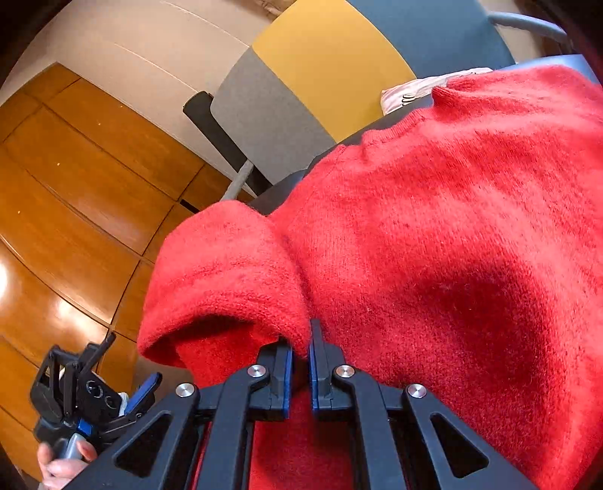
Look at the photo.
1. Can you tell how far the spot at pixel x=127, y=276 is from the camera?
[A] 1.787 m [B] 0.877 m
[B]
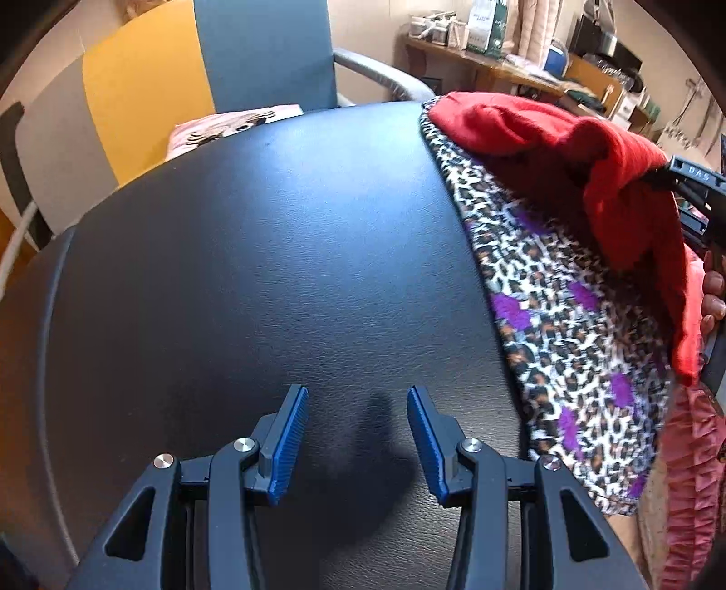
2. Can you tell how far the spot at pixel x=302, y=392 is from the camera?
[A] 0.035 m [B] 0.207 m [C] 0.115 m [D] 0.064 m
[C]
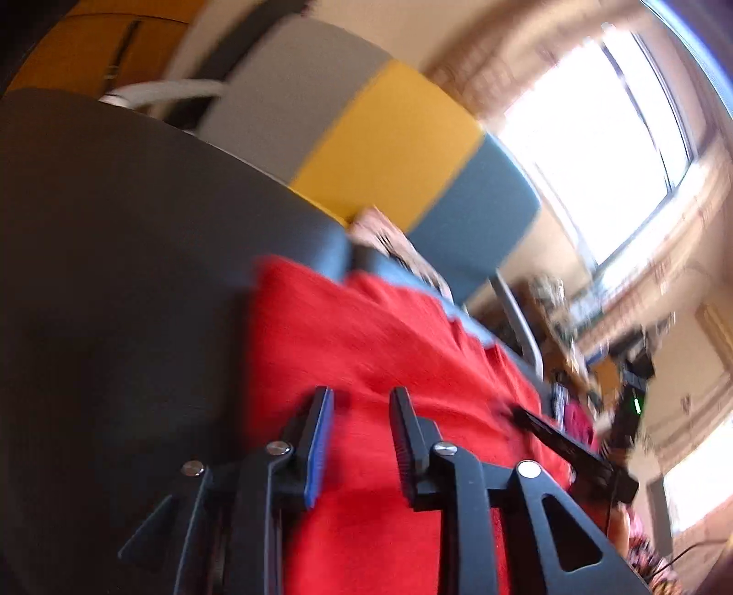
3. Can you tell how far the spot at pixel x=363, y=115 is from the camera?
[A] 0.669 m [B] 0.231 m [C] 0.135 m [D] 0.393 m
[A]
